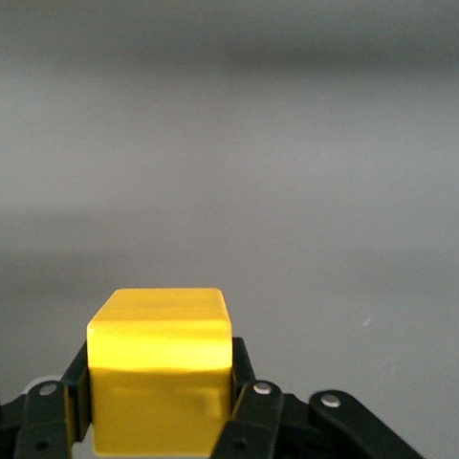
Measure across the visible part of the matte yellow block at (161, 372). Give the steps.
Actual size ≈ 4.6 cm
Edge pixels: (90, 372), (229, 372)
Apparent size = 229 − 90 = 139 px
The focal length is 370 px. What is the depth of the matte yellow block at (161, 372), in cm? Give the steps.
Distance = focal length × actual size ÷ apparent size = 370 × 4.6 ÷ 139 = 12.2 cm
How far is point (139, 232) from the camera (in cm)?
46.6
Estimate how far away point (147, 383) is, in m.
0.121
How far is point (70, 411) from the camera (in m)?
0.118
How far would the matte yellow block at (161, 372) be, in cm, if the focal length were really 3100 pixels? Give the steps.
Distance = focal length × actual size ÷ apparent size = 3100 × 4.6 ÷ 139 = 102.6 cm
